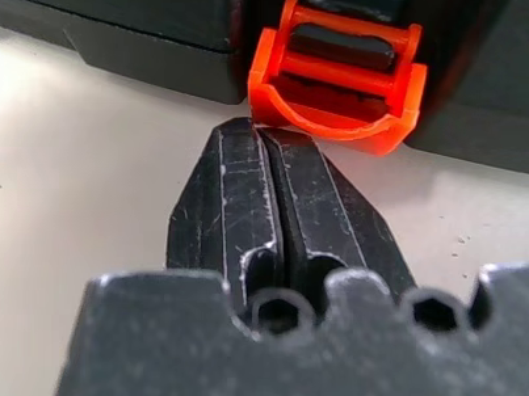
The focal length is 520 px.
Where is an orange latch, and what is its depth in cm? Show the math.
Position in the image: (335, 78)
Edge pixels: (253, 57), (422, 95)
Span in the image = sqrt((422 - 253)^2 + (95 - 57)^2) = 173 px
Real span: about 2.9 cm
Depth = focal length * real span / span in the image = 520 * 2.9 / 173 = 8.7 cm
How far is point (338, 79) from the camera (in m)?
0.091
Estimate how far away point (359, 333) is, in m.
0.047
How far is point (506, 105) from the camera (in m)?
0.085
